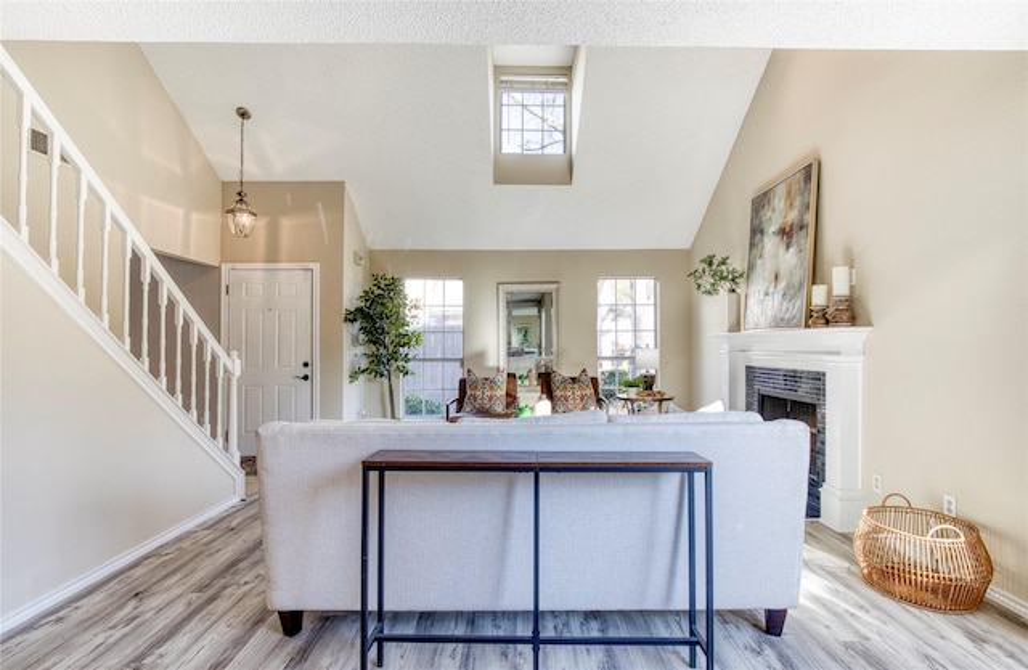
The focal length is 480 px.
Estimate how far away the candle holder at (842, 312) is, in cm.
318.8
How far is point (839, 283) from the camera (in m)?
3.199
